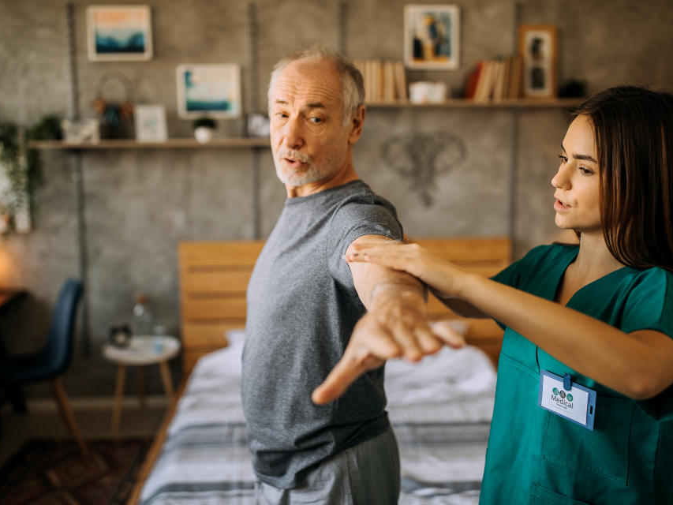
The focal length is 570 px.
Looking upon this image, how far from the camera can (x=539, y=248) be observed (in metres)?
1.18

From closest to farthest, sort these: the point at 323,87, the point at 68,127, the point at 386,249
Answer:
the point at 386,249 → the point at 323,87 → the point at 68,127

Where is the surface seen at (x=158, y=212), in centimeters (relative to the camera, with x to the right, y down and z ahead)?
(-114, -25, 368)

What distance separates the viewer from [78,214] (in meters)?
3.63

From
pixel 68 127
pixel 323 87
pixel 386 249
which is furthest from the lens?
pixel 68 127

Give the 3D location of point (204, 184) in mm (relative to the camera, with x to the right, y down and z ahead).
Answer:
(-841, -436, 3676)

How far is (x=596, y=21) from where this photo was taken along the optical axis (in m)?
3.61

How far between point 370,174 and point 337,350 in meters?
2.70

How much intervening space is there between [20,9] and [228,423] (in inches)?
110

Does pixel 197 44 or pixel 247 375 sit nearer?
pixel 247 375

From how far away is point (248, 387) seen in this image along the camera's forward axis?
1213mm

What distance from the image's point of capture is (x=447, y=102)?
342 cm

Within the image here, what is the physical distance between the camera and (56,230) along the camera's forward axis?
366 cm

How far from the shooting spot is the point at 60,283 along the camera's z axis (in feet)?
12.2

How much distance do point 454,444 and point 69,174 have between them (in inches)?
111

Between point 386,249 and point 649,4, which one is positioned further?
point 649,4

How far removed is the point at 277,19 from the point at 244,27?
0.21 metres

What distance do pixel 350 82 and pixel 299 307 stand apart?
496 millimetres

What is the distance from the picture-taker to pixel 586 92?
3.60 meters

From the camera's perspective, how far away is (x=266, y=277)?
3.91 ft

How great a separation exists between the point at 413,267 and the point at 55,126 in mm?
3294

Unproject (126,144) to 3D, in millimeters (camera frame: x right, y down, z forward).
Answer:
(-1236, -639, 3397)
